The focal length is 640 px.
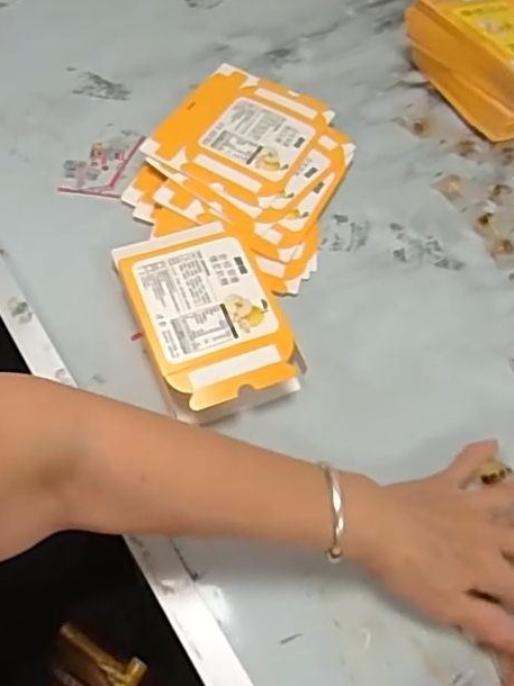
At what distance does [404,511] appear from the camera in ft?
1.377

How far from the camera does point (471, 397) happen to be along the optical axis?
0.528m

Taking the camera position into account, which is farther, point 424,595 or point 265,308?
point 265,308

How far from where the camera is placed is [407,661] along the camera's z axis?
420mm

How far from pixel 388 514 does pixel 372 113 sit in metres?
0.455

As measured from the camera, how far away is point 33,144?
608 millimetres

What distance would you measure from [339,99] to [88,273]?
0.349m

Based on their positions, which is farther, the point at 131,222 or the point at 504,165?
the point at 504,165

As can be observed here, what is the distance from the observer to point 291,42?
741mm

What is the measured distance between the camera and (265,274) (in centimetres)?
55.0

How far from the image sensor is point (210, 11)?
75.8cm

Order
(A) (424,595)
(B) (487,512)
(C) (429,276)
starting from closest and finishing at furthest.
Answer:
1. (A) (424,595)
2. (B) (487,512)
3. (C) (429,276)

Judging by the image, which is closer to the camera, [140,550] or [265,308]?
[140,550]

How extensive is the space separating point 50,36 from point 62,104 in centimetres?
12.2

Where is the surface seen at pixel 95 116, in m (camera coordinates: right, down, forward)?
(-0.169, -0.236, 0.635)

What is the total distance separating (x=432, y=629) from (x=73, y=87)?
597 mm

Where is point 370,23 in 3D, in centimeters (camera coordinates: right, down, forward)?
(14.0, -39.9, 77.7)

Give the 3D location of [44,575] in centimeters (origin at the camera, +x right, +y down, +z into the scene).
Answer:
(-19.8, 21.3, 59.5)

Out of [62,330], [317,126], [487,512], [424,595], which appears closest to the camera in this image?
[424,595]

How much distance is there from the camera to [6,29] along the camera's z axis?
0.698 m

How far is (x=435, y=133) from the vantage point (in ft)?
2.233

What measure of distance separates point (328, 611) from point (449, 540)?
0.090 m

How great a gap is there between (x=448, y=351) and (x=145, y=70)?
1.453 feet
